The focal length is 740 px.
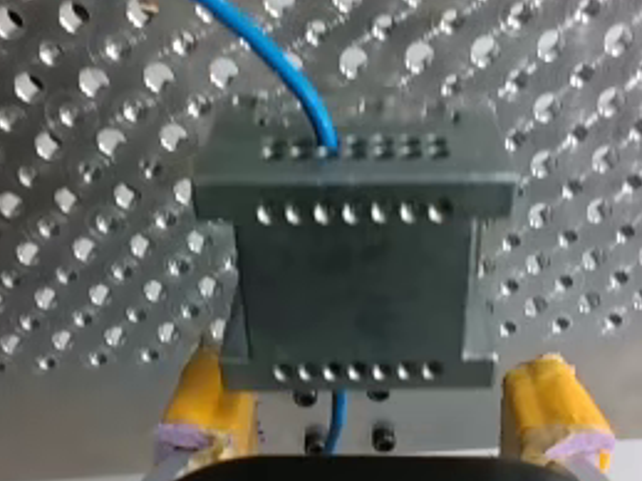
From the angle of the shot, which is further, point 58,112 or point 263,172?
point 58,112

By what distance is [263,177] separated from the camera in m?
0.095

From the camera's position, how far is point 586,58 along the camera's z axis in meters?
0.226

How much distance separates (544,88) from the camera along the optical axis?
0.759 feet

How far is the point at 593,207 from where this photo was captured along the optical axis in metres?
0.253

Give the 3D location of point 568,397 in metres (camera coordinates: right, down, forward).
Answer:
(0.040, 0.025, 0.116)

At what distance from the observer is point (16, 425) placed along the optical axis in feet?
1.042

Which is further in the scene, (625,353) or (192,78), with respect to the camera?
(625,353)

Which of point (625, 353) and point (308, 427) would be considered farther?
point (308, 427)

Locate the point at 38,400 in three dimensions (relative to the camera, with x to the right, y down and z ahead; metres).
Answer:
(-0.114, 0.065, 0.309)

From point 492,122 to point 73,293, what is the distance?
21.1 centimetres

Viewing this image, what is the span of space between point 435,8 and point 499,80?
0.100ft

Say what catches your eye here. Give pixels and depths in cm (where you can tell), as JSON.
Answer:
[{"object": "blue cable", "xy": [263, 53]}, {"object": "grey holder block", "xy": [358, 266], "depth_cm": 10.1}]

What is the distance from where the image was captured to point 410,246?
99 mm

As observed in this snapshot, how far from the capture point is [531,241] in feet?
0.856

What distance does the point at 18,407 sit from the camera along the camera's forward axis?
0.312m

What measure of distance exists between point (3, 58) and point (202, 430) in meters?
0.168

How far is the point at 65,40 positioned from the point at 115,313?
0.335ft
